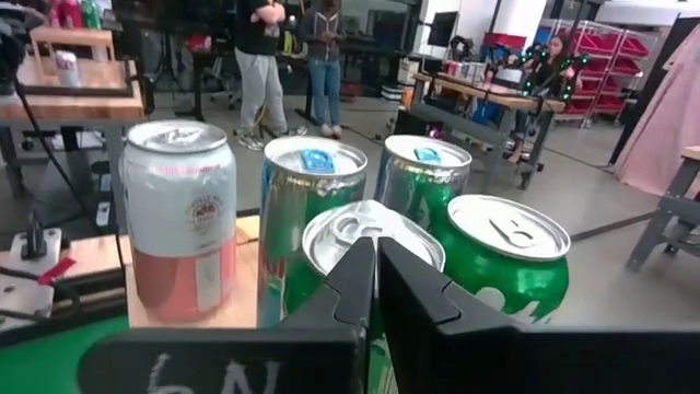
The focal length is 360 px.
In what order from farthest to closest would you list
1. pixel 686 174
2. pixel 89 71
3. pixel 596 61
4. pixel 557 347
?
pixel 596 61 → pixel 686 174 → pixel 89 71 → pixel 557 347

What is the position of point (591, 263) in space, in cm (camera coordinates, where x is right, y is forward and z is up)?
(156.1, 225.0, -44.7)

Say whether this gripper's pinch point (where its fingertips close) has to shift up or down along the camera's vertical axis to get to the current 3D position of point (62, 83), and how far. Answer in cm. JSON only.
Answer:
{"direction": "up", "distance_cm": 41.4}

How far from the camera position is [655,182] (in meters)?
3.556

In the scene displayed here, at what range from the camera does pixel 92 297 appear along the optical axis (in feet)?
1.359

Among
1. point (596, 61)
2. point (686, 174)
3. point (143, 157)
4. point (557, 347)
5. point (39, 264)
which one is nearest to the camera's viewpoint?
point (557, 347)

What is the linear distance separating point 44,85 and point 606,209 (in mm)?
3850

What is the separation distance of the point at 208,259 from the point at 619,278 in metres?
2.612

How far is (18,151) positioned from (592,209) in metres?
4.228

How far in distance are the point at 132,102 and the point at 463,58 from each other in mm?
3069

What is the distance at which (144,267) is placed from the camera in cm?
21.7

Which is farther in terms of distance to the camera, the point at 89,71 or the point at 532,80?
the point at 532,80

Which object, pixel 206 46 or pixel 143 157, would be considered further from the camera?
pixel 206 46

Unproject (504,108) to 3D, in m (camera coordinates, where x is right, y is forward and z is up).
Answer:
(1.262, 2.835, 0.678)

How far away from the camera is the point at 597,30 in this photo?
514.2cm

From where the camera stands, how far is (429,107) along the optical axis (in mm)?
3434

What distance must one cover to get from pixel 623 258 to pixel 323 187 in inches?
113.98

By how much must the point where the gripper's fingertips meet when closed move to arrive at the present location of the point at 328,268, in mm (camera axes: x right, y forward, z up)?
(-17, 6, -6)

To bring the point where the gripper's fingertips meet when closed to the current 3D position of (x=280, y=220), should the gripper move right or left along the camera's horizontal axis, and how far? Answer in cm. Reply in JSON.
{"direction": "left", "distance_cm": 4.3}

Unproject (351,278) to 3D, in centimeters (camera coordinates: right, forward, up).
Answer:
(0.1, 7.6, -1.8)

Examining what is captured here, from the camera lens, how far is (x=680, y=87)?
10.951ft

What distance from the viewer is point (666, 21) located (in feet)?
15.502

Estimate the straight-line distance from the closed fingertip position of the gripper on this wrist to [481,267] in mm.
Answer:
57

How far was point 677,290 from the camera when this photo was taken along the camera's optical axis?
207.7cm

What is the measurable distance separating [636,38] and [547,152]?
2.835m

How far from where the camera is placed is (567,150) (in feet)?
14.712

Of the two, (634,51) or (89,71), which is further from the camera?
(634,51)
